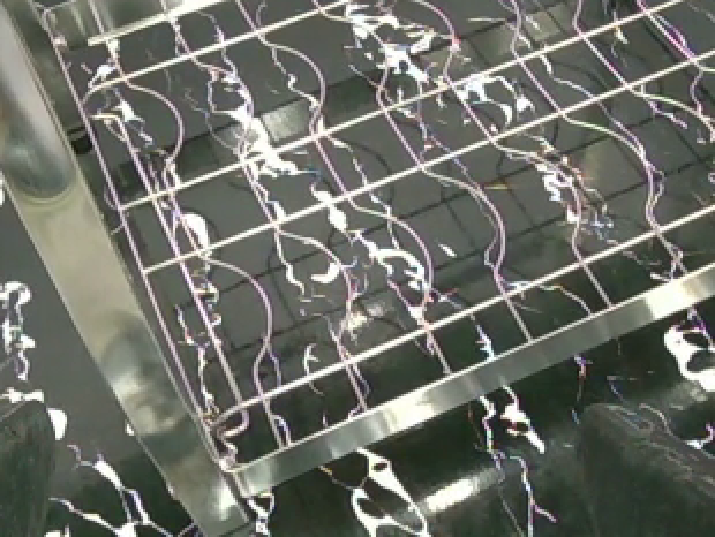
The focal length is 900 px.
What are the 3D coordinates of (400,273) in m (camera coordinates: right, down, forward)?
(0.021, 0.003, 0.460)

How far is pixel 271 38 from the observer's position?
0.56 m

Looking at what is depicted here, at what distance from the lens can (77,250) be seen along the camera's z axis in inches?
9.94

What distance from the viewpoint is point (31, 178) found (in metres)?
0.24

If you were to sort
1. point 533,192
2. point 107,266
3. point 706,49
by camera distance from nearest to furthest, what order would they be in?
1. point 107,266
2. point 533,192
3. point 706,49

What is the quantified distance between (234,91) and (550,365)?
0.824ft

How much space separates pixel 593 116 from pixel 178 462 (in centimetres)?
31.3

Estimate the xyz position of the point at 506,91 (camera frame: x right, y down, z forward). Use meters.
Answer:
(0.085, -0.101, 0.523)

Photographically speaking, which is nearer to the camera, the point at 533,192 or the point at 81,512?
the point at 81,512

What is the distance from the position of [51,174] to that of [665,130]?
1.192ft

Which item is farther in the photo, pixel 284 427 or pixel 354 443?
pixel 284 427

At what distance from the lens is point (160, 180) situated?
0.50m

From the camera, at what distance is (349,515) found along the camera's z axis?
1.288 ft

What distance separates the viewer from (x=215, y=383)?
43.2cm

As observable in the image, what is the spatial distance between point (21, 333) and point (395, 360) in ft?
0.63

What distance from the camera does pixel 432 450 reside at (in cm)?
40.7

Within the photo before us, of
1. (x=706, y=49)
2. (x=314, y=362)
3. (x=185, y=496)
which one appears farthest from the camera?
(x=706, y=49)

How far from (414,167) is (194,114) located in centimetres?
13.5

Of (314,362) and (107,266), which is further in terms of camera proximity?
(314,362)

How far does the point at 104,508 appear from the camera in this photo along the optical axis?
0.40m

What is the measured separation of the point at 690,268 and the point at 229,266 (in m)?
0.23

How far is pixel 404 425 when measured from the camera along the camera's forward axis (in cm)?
36.3

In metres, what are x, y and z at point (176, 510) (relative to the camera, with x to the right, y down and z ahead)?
(-0.082, 0.109, 0.399)
